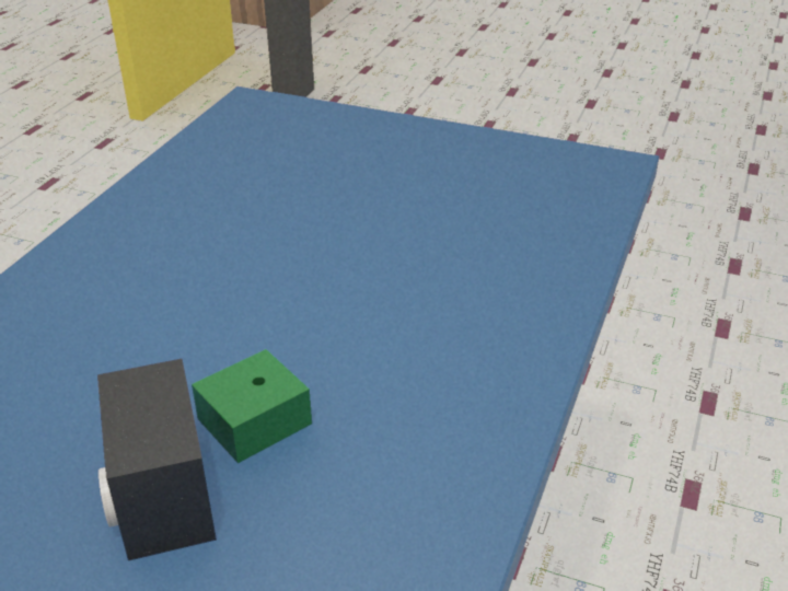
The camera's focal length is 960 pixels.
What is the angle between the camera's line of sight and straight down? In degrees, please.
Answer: 54°.
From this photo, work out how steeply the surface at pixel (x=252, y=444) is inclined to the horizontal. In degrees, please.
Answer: 90°.
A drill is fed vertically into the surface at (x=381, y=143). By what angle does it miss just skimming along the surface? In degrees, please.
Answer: 90°.
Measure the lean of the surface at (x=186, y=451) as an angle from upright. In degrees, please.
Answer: 90°.
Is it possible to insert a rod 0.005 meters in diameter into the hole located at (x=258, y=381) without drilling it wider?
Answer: Yep.
